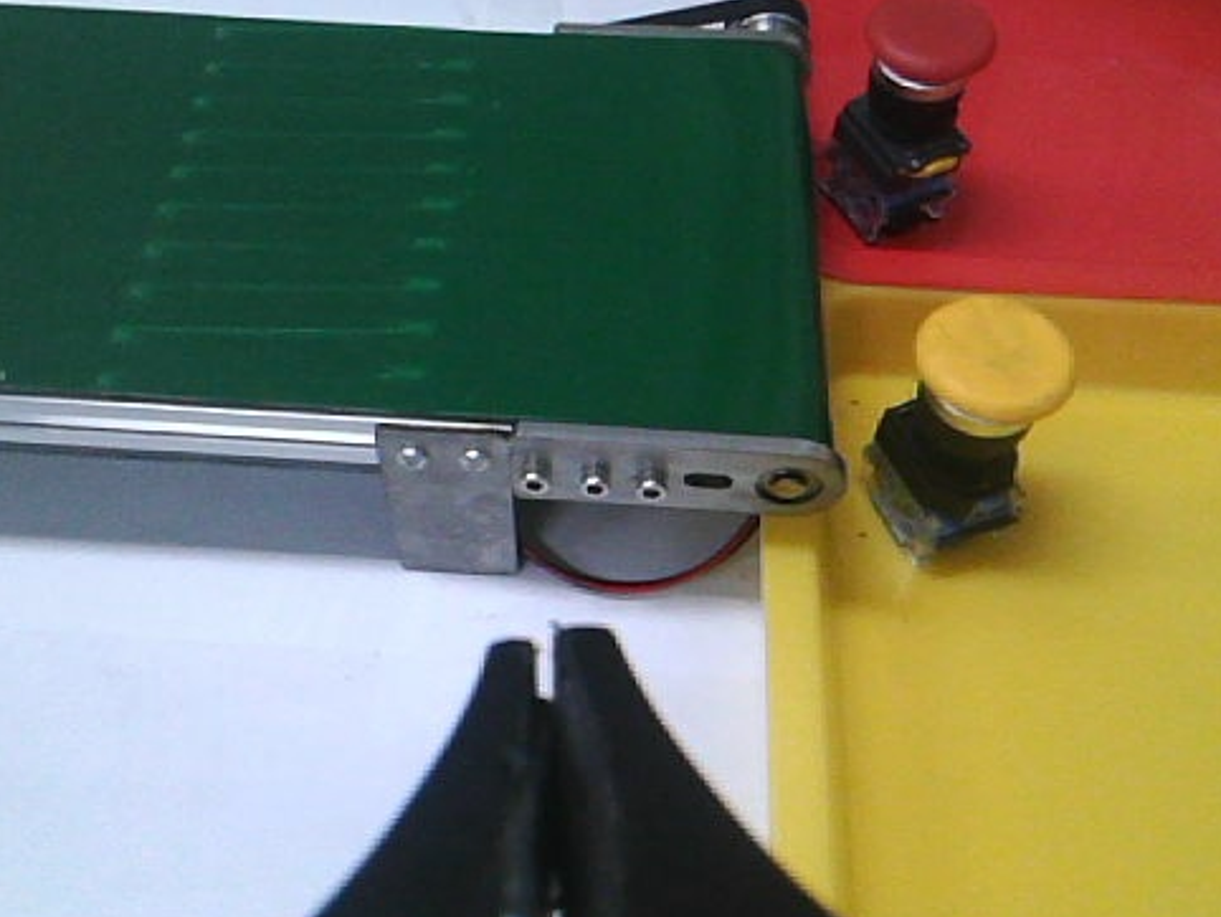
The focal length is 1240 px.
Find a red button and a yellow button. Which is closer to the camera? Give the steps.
Red button: at (933, 39), depth ≈ 37.2 cm
Yellow button: at (994, 358), depth ≈ 30.5 cm
Depths: 30.5 < 37.2
Answer: yellow button
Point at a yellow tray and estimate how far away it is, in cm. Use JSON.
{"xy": [1067, 738], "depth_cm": 32.6}
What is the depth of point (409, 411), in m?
0.304
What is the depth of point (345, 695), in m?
0.336
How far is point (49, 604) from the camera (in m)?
0.352
